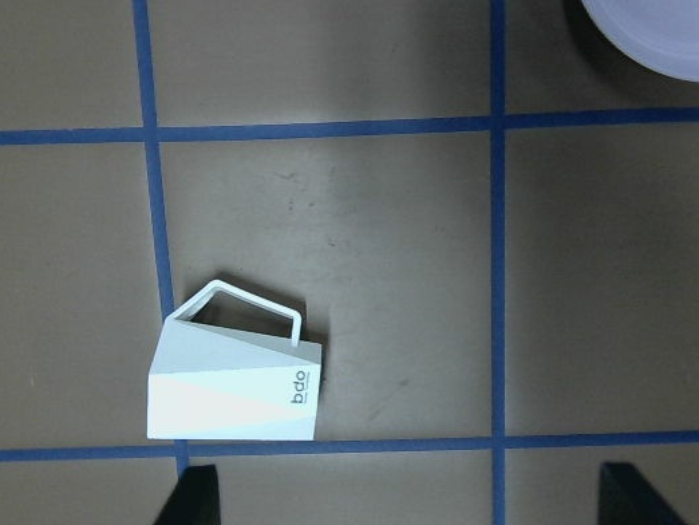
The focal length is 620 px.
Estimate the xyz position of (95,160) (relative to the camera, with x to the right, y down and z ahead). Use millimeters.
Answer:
(-178, -72, 437)

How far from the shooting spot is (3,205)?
1.465ft

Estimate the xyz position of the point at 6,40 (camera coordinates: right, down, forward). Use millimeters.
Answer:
(-234, -151, 422)

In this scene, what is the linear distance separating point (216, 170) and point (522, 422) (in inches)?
11.52

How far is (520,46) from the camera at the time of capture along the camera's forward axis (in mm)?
410

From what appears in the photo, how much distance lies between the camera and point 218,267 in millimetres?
450

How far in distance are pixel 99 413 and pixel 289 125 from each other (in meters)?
0.26

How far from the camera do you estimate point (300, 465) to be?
0.48 meters

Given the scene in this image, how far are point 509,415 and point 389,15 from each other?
0.990 ft

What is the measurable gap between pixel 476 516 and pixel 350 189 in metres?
0.27

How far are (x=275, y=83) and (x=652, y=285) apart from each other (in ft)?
1.00

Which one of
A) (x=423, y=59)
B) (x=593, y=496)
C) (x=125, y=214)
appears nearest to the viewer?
(x=423, y=59)

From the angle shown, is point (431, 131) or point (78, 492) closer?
point (431, 131)

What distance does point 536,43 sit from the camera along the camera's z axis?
16.10 inches

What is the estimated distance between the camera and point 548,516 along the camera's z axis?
0.48 m

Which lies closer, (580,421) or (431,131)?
(431,131)

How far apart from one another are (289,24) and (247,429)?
268 mm

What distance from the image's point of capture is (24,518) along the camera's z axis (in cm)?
50.1

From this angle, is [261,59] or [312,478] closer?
[261,59]

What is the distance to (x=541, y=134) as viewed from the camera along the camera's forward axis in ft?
1.38

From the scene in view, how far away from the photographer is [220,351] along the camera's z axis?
404 mm

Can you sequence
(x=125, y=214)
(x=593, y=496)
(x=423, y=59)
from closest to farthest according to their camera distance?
(x=423, y=59), (x=125, y=214), (x=593, y=496)

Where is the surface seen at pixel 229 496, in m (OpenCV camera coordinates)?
(-0.093, 0.182, 0.490)
